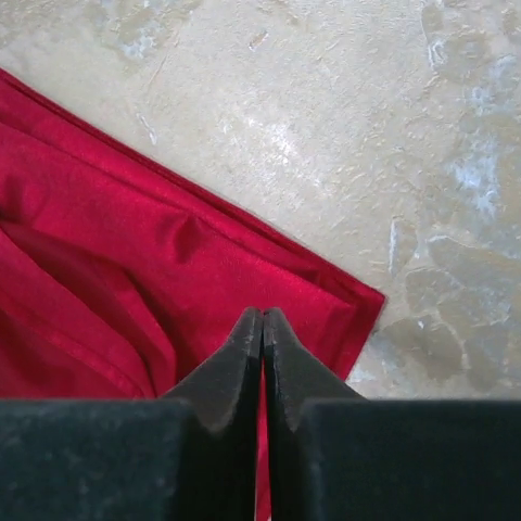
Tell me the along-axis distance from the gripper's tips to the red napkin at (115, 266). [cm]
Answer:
5.8 cm.
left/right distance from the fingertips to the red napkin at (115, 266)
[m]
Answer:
Roughly 0.070 m to the left for the red napkin at (115, 266).
